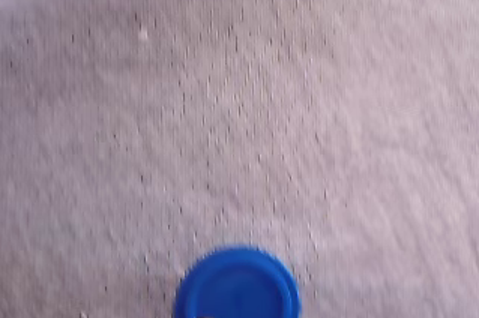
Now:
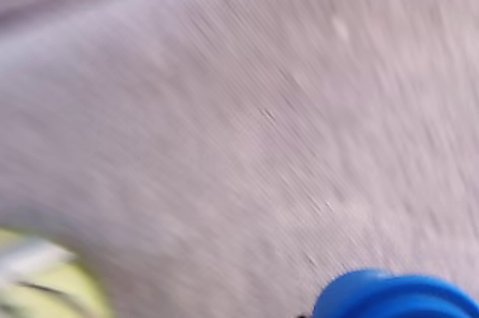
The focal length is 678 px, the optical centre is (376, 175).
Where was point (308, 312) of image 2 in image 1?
[111, 289]
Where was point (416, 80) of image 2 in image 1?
[213, 79]
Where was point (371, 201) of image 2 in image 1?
[174, 183]
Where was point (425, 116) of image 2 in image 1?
[223, 109]
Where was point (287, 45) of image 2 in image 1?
[94, 48]
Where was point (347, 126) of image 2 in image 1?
[150, 117]
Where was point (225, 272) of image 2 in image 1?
[28, 249]
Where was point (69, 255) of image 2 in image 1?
out of view
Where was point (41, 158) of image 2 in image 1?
out of view
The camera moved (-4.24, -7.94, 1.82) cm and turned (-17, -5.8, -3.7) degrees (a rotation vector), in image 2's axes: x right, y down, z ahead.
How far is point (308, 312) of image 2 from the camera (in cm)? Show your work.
Match in image 1: (111, 289)
Lens distortion: small
Corrected for the turn = (111, 289) rotated by (17, 5.8, 3.7) degrees = (188, 71)
Shift in y = 71 - 312 = -241 px
Pixels from centre = 71 - 175 = -104 px
Depth = (focal length · move down - pixels from centre · move ahead) / shift = (678 · (-7.94) - (-104) · 1.82) / (-241) = (-5383.32 - (-189.28)) / (-241) = -5194.04 / (-241) = 21.6 cm
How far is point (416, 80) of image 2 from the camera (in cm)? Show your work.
Match in image 1: (213, 79)
Lens distortion: small
Corrected for the turn = (213, 79) rotated by (17, 5.8, 3.7) degrees = (287, -147)
Shift in y = -147 - 80 = -227 px
Pixels from centre = -147 - 175 = -322 px
Depth = (focal length · move down - pixels from centre · move ahead) / shift = (678 · (-7.94) - (-322) · 1.82) / (-227) = (-5383.32 - (-586.04)) / (-227) = -4797.28 / (-227) = 21.1 cm
